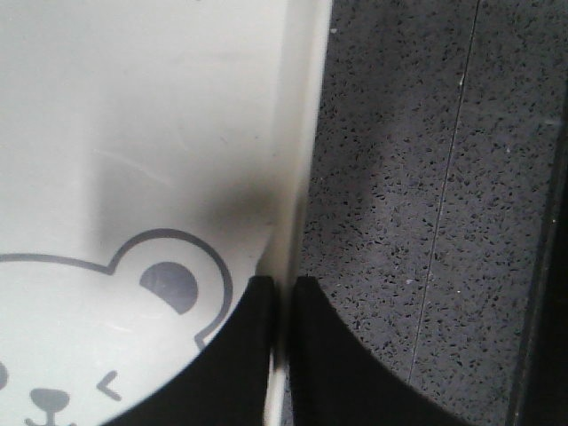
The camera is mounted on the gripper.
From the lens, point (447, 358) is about 24.4 cm away.
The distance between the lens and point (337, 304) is 24.9 cm.
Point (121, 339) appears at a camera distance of 13.6 cm.
